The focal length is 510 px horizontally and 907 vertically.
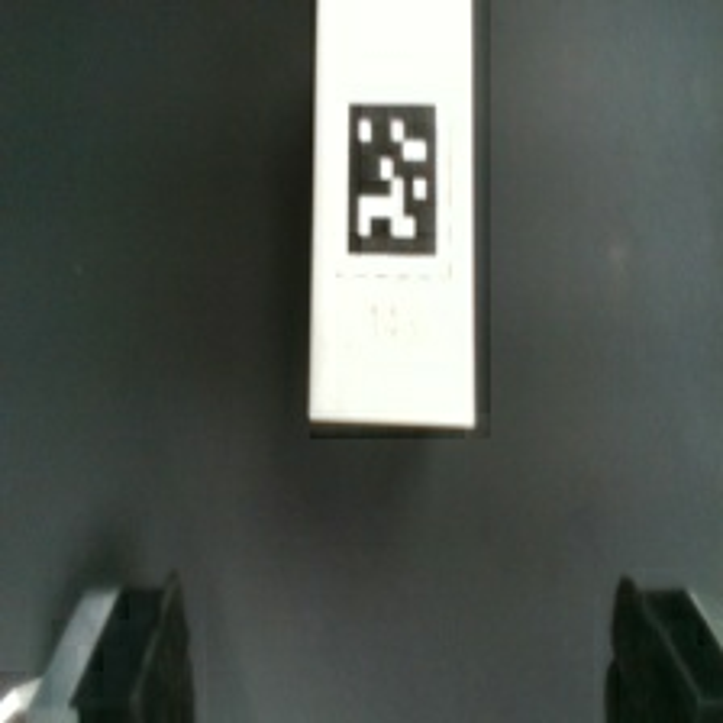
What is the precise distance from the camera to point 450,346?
0.354 feet

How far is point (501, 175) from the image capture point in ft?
0.485

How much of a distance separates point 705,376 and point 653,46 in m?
0.056

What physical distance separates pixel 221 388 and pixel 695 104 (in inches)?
5.69

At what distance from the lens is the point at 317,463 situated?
14.2 centimetres

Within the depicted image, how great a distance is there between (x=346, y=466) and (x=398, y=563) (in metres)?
0.020

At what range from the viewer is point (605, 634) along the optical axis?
0.136 metres

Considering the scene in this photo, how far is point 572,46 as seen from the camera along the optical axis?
0.494 feet

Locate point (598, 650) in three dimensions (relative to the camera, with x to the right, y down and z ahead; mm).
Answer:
(61, 44, 135)

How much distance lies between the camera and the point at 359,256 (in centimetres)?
11.0

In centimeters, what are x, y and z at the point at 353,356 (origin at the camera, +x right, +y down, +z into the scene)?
(-0.3, 0.0, 10.8)

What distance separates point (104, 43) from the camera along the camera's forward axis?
15.6 centimetres

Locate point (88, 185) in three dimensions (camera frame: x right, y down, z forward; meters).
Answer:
(-0.082, -0.028, 0.152)

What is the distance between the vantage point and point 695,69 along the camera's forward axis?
149 mm

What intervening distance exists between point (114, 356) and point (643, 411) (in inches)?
5.86

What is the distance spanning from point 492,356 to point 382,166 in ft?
0.166

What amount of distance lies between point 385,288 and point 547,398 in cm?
5.8

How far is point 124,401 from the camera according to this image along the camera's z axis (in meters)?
0.145
